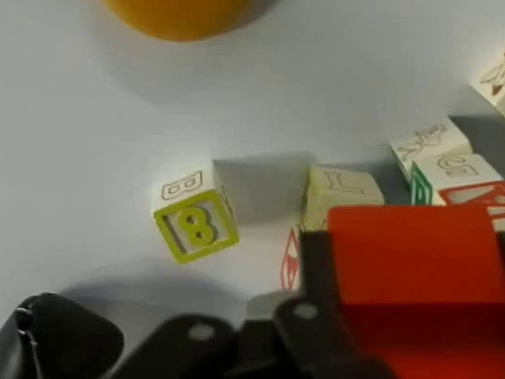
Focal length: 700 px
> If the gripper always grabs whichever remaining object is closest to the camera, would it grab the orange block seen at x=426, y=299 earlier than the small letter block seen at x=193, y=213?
yes
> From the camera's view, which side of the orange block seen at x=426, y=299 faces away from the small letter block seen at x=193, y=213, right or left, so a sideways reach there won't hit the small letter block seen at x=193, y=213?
right
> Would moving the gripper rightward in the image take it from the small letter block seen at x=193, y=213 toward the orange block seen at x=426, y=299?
yes
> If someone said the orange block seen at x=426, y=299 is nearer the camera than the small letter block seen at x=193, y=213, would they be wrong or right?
right
